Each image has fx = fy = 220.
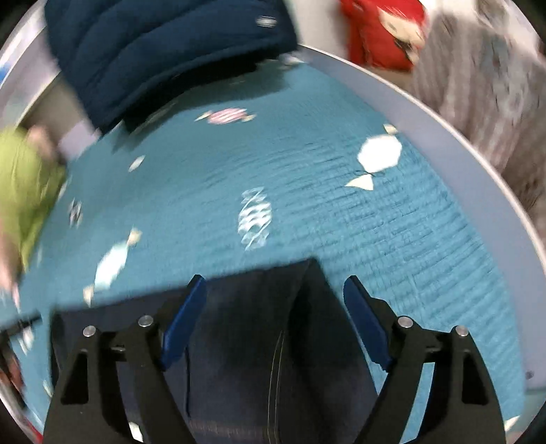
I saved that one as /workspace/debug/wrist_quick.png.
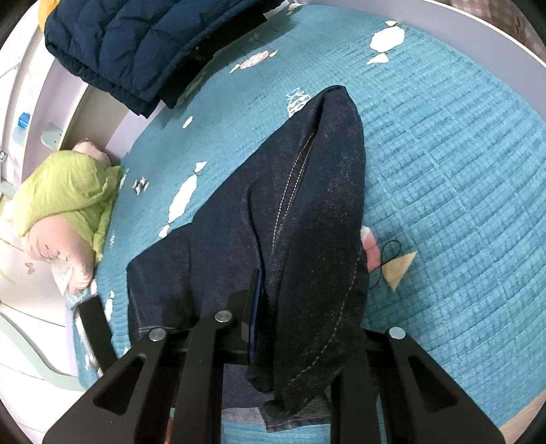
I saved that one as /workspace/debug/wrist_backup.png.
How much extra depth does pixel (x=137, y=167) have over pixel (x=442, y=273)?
56.9 centimeters
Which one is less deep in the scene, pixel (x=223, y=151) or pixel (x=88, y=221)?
pixel (x=223, y=151)
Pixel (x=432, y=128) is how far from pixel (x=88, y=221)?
104.3 centimeters
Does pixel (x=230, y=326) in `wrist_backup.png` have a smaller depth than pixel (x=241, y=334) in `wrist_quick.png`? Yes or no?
yes
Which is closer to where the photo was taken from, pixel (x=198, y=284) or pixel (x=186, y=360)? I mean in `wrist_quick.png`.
pixel (x=198, y=284)
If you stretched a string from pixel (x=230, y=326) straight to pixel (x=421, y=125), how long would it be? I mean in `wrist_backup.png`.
25.8 centimeters
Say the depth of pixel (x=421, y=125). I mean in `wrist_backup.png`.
18.3 centimeters
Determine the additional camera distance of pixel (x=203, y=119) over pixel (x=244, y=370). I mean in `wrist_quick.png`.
28.6 centimeters
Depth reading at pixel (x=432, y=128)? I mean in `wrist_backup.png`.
17.4 centimeters
